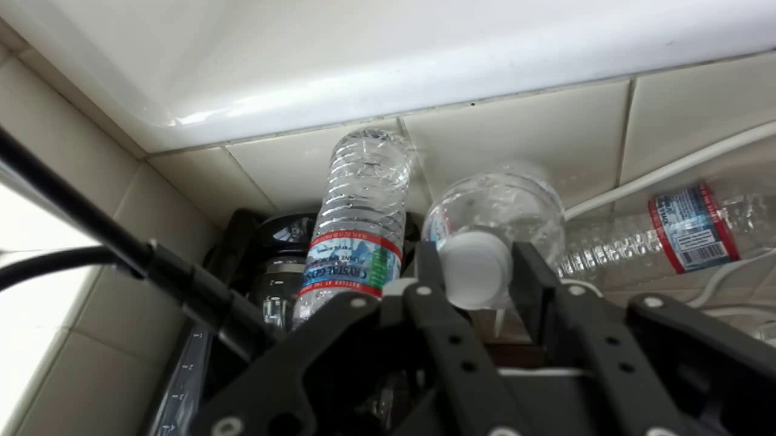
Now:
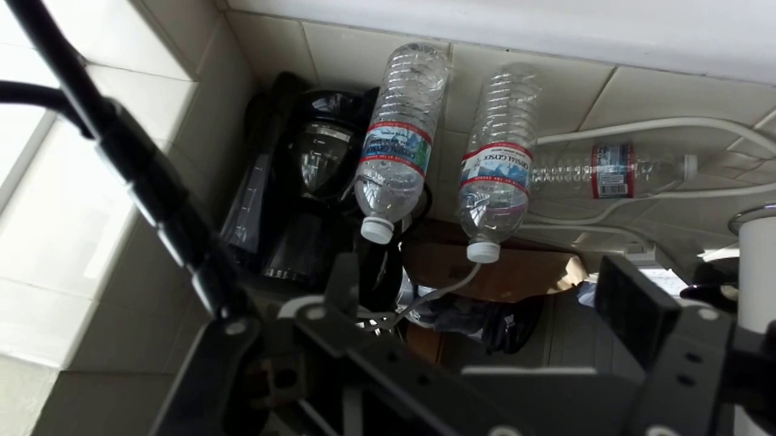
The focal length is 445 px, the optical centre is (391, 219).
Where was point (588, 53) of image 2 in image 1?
[584, 72]
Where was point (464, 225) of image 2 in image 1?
hidden
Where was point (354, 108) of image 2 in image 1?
hidden
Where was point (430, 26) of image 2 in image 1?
[363, 103]
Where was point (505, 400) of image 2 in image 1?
on the gripper
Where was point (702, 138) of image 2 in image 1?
out of view
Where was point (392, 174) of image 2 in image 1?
hidden
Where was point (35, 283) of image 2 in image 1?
out of view
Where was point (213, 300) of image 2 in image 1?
on the gripper
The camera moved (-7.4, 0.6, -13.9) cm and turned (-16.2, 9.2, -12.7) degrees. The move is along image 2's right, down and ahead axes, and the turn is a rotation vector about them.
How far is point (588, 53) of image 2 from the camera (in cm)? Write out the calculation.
In image 1: (584, 72)
Lens distortion: small
With the camera's turn undone = (584, 72) rotated by (16.2, -9.2, 12.7) degrees = (566, -25)
Shift in y = -25 - 53 = -78 px
Pixels from centre = -25 - 219 = -244 px
Depth = (focal length · move down - pixels from centre · move ahead) / shift = (445 · 0.6 - (-244) · (-13.9)) / (-78) = (267 - 3391.6) / (-78) = -3124.6 / (-78) = 40.1 cm
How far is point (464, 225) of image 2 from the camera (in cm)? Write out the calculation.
In image 1: hidden, so can't triangulate
Depth ≈ 41.4 cm
